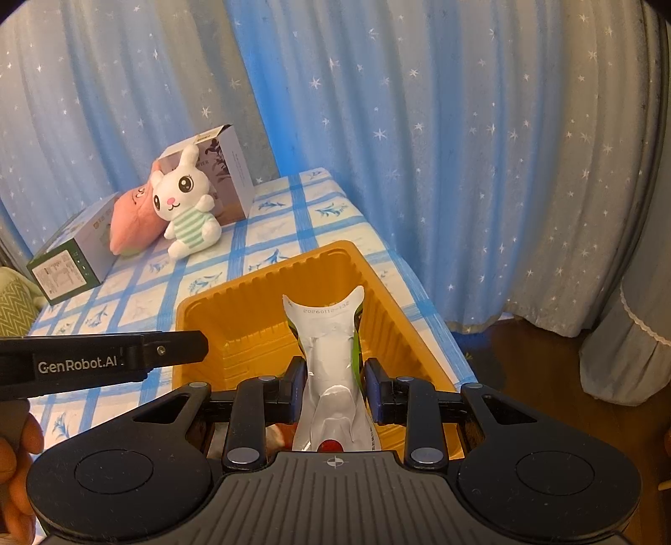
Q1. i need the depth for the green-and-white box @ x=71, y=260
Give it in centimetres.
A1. 49.7 centimeters, roughly.

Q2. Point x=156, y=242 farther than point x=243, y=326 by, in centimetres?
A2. About 27.3 centimeters further away.

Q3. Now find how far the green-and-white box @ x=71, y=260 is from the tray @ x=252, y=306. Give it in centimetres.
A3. That's roughly 49.3 centimeters.

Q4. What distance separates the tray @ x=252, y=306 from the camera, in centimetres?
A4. Depth: 35.3 centimeters.

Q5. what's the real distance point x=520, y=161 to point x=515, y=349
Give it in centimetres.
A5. Straight line: 72.8 centimeters.

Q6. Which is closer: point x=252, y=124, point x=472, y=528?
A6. It looks like point x=472, y=528 is nearer.

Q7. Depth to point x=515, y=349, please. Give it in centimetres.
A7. Approximately 107.7 centimeters.

